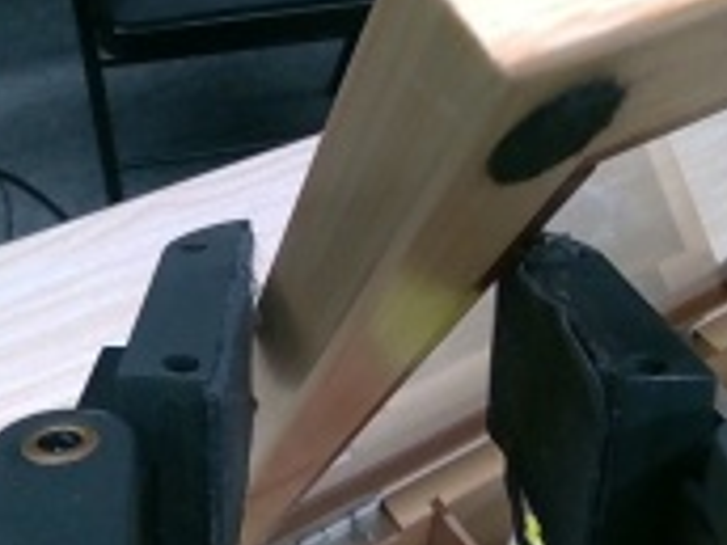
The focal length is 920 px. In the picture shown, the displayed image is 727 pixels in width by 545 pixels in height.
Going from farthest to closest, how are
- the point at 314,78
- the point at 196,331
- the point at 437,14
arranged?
the point at 314,78 > the point at 196,331 > the point at 437,14

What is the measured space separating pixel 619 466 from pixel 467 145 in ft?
0.101

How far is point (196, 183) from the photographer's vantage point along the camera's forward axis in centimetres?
49.8

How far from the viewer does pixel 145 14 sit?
3.555 ft

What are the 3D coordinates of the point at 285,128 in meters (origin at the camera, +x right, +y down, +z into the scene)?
(-0.144, -0.261, 1.659)

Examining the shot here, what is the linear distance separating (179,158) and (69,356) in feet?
3.982

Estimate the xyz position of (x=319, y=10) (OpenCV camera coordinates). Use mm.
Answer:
(-56, -324, 1128)

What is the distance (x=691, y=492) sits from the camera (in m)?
0.076

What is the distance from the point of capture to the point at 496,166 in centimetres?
7.0

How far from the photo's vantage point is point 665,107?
0.078 metres

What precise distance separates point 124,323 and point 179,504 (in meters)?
0.355

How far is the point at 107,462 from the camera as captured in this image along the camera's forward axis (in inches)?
2.61

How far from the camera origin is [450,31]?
62 mm

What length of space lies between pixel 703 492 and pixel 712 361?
10.62 inches

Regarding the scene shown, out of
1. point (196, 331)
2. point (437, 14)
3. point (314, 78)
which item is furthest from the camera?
point (314, 78)

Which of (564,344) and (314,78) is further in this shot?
(314,78)

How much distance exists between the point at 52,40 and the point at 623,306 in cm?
192.5

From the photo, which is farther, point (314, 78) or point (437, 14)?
point (314, 78)

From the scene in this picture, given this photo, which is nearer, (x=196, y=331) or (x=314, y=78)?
(x=196, y=331)

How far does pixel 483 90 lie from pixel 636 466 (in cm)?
3.6

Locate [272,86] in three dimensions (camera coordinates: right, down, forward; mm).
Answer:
(-177, -358, 1753)

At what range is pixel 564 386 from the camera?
0.084 meters

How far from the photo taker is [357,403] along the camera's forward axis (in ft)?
0.451
